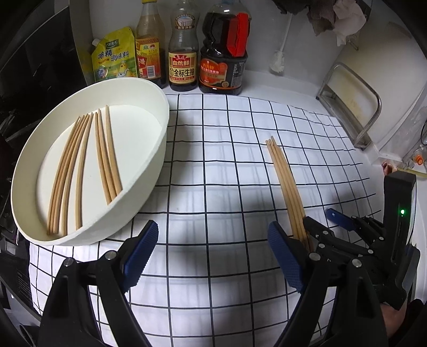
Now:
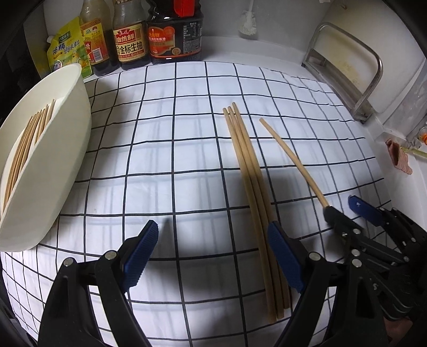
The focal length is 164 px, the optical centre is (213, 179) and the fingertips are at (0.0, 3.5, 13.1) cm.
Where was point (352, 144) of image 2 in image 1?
[352, 168]
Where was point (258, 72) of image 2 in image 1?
[286, 109]
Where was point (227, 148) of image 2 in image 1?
[271, 170]
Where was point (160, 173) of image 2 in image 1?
[230, 184]
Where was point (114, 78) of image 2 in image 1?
[172, 99]
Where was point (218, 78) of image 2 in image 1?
[260, 114]
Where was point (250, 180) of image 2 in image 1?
[287, 192]
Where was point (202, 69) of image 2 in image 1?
[247, 104]
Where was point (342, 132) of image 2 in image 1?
[345, 159]
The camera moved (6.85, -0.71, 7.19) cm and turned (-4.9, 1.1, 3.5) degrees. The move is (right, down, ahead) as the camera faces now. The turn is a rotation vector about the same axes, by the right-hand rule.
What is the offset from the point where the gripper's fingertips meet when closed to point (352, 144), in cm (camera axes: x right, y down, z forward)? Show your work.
Match in image 1: (352, 168)
Lens distortion: too large to triangulate
Depth by eye ≈ 18.4 cm
Right of the camera ≈ 21.9 cm
Down from the camera ≈ -5.5 cm
Offset = (right, down, depth) - fingertips = (21.9, -5.5, 18.4) - (0.0, 3.5, 13.1) = (21.9, -9.0, 5.3) cm
Between the fingers? no
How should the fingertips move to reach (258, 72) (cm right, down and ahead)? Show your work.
Match in image 1: (286, 109)
Lens distortion: too large to triangulate
Depth by eye ≈ 22.0 cm
Right of the camera ≈ 7.5 cm
Down from the camera ≈ -17.6 cm
Offset = (right, down, depth) - fingertips = (7.5, -17.6, 22.0) - (0.0, 3.5, 13.1) = (7.5, -21.1, 8.9) cm
Between the fingers? no
